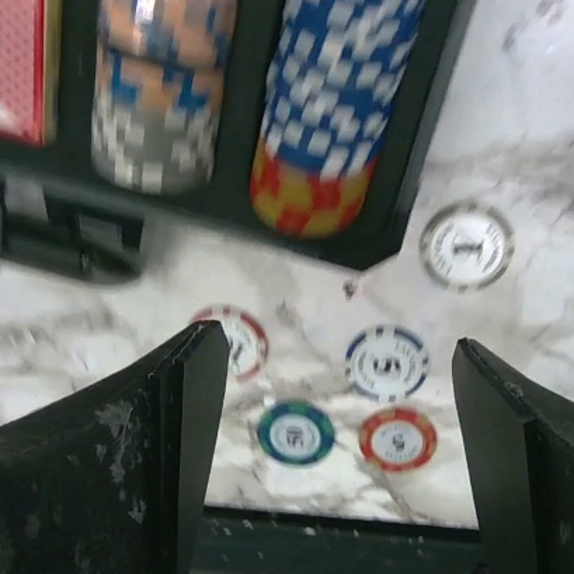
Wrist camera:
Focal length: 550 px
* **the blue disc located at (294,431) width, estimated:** 3.9 centimetres
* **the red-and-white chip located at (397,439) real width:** 4.0 centimetres
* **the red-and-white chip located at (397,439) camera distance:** 28.5 centimetres
